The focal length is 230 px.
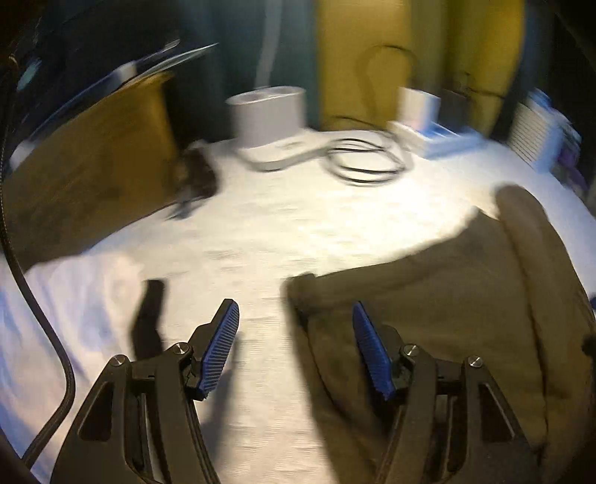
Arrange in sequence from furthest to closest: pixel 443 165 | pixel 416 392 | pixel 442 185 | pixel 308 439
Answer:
pixel 443 165 → pixel 442 185 → pixel 308 439 → pixel 416 392

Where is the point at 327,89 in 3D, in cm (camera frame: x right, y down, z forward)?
(4.3, -21.7, 26.1)

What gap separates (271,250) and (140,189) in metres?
0.142

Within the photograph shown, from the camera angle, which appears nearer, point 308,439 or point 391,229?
point 308,439

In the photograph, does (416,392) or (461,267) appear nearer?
(416,392)

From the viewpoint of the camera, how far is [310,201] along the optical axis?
0.662 ft

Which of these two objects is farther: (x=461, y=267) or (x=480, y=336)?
(x=461, y=267)

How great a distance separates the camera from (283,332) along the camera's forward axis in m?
0.129

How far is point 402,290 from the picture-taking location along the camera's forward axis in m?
0.134

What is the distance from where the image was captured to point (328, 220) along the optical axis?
18.5cm

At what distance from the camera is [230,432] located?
90 mm

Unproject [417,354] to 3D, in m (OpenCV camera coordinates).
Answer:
(0.045, 0.041, 0.071)

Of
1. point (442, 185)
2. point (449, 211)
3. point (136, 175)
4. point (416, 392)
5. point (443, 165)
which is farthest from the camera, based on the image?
point (443, 165)

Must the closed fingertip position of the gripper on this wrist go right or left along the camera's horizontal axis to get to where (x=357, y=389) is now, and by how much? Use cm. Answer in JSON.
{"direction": "right", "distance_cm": 3.2}

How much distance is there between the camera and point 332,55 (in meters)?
0.213

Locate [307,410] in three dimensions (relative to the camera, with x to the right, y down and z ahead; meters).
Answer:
(0.006, 0.087, 0.098)

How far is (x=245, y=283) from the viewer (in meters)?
0.151

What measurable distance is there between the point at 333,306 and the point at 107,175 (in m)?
0.218

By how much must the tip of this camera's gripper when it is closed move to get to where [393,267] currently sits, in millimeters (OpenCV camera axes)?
(68, -20, 17)

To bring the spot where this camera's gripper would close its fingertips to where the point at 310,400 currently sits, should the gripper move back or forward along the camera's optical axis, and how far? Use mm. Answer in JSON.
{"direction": "back", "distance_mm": 29}

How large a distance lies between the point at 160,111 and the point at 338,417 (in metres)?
0.256

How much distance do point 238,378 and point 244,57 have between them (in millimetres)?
315

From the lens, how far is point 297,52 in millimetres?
204

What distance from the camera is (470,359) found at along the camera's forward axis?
0.202ft

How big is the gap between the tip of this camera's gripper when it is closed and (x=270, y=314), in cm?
1.8

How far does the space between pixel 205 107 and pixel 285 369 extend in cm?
30.2

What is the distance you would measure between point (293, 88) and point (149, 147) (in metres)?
0.188
